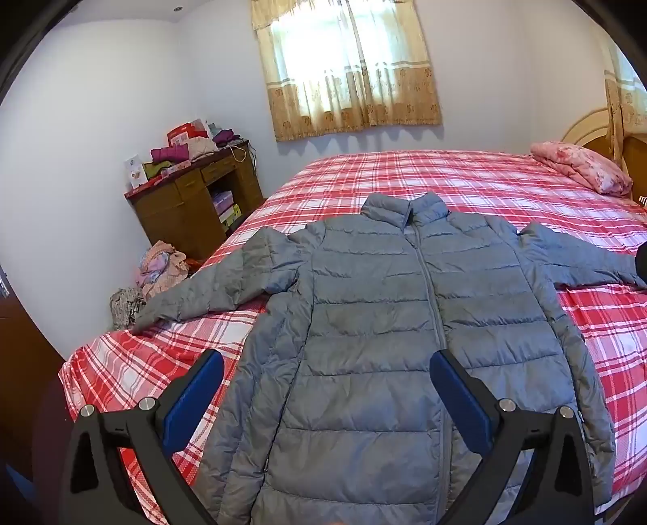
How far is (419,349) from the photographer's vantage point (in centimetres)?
24.9

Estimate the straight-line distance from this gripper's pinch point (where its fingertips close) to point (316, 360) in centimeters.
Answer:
15.7

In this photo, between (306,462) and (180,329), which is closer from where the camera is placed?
(306,462)

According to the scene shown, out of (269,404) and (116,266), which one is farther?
(116,266)

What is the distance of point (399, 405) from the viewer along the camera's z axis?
210mm

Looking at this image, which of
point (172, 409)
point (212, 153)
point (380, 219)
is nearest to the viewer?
point (172, 409)

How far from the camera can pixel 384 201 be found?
0.52 metres

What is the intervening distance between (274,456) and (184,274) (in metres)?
1.61

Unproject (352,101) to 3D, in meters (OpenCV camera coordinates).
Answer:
(0.218, -1.437, 1.655)

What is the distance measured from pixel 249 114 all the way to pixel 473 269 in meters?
2.37

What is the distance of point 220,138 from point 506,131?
2552 mm

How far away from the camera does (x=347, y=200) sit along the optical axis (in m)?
0.69

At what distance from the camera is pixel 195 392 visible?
0.08 metres

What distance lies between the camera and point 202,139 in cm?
164.6

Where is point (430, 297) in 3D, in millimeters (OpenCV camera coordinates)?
(140, 26, 309)

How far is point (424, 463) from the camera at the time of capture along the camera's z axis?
0.16 m

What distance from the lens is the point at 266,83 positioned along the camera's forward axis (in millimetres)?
1643

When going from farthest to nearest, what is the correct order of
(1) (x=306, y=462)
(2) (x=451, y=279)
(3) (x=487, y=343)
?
(2) (x=451, y=279) → (3) (x=487, y=343) → (1) (x=306, y=462)

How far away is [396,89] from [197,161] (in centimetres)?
164.5

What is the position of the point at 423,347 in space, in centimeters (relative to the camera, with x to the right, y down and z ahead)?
(10.8, 7.6, 25.0)

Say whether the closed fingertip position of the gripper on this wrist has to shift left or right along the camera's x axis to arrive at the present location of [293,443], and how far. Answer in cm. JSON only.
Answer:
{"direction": "left", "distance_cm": 3.1}

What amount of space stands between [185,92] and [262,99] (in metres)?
0.85

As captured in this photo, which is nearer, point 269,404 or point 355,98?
point 269,404

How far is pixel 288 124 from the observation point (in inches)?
73.95

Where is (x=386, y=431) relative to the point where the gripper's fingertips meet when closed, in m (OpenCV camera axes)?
(0.057, 0.107, 0.064)

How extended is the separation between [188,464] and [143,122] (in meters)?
2.31

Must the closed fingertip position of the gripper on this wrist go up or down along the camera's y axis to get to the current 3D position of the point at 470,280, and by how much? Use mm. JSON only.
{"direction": "up", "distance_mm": 30}
